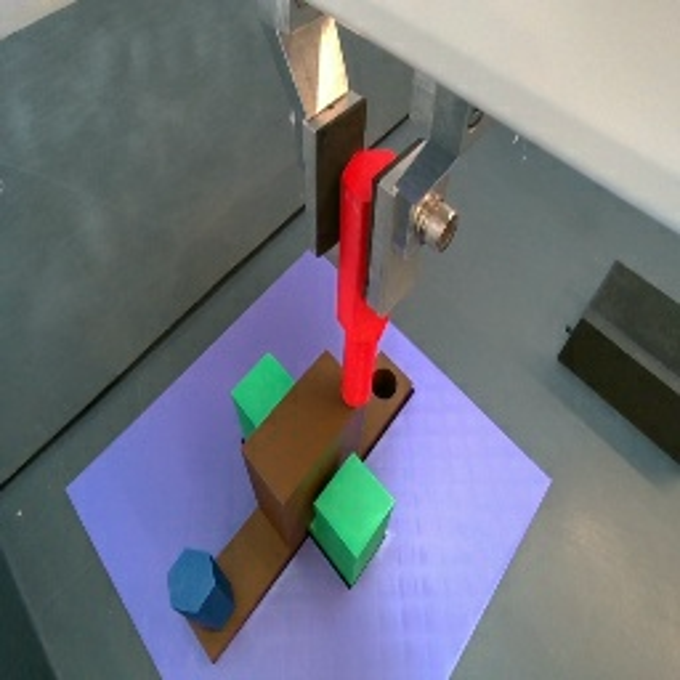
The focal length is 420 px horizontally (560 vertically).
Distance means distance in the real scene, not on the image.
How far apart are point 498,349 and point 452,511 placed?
6.30 inches

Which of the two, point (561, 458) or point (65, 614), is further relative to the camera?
point (561, 458)

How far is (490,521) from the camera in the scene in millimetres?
264

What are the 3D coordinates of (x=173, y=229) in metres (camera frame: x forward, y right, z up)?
(0.383, -0.146, 0.078)

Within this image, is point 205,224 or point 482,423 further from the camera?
point 205,224

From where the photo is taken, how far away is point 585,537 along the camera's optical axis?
0.312 metres

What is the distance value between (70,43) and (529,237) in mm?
450

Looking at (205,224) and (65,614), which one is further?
(205,224)

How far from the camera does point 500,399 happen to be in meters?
0.362

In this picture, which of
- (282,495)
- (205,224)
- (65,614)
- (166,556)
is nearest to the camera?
(282,495)

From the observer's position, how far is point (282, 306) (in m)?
0.337

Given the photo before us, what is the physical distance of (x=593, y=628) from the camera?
0.939ft

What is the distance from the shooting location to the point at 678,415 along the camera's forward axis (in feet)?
1.047

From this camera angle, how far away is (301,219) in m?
0.457

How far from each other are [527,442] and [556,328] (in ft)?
0.335

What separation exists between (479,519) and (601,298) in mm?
235

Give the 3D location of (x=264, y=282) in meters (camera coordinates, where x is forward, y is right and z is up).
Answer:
(0.417, -0.068, 0.045)

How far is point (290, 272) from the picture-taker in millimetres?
352

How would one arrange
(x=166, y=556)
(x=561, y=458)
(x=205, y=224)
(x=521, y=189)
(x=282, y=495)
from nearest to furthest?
(x=282, y=495)
(x=166, y=556)
(x=561, y=458)
(x=205, y=224)
(x=521, y=189)

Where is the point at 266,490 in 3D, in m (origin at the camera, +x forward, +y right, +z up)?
(0.203, -0.032, -0.054)

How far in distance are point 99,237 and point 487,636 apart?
380mm

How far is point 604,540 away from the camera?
31.2cm

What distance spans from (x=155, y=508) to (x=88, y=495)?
0.046 metres
